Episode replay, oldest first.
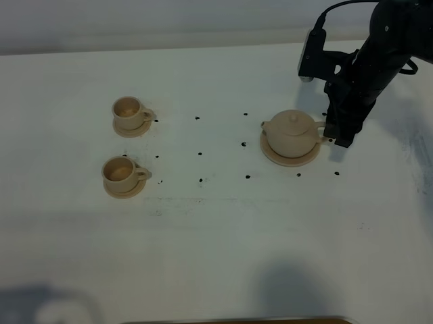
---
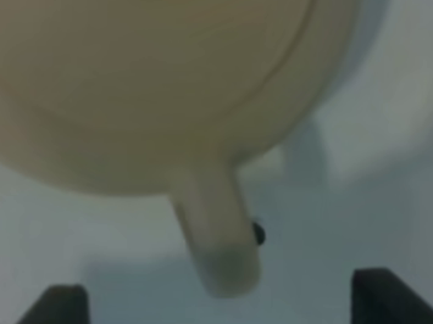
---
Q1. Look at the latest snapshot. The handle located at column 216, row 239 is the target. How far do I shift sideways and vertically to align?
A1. Right by 0.3 cm, up by 0.5 cm.

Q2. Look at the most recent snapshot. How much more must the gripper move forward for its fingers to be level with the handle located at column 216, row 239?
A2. 1.3 cm.

